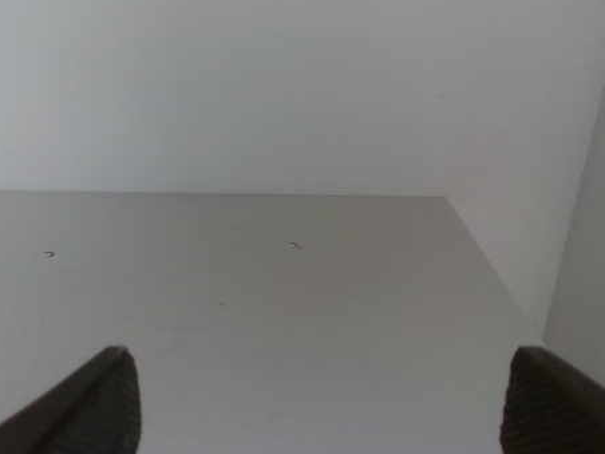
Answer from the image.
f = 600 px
Q1. What distance is pixel x=352, y=12 from the camera at?
A1. Roughly 58.5 centimetres.

Q2. What is the Euclidean distance between pixel x=564, y=212 and pixel x=258, y=319?
A2. Roughly 41.5 centimetres.

Q3. Compute the depth of pixel x=237, y=135 in camera coordinates.
A3. Roughly 63.4 centimetres.

